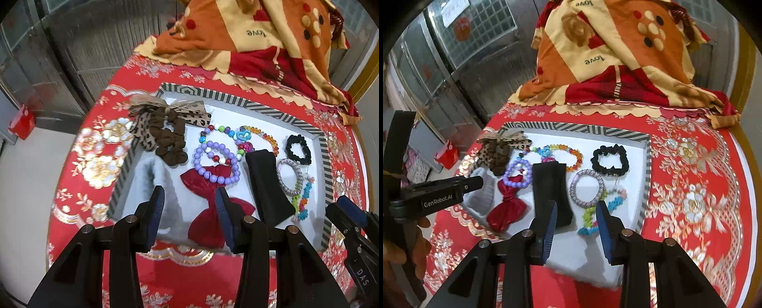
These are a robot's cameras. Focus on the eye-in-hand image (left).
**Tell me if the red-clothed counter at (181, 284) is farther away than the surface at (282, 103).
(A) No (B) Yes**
(A)

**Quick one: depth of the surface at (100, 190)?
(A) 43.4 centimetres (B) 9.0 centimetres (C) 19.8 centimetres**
(C)

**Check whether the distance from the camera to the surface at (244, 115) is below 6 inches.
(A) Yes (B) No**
(B)

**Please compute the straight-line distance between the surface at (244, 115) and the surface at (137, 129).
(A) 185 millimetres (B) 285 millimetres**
(A)

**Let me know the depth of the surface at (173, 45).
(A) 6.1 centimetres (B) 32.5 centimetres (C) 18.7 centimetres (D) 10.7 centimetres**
(B)

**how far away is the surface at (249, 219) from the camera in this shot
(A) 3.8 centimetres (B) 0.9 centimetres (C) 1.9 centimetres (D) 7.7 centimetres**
(D)

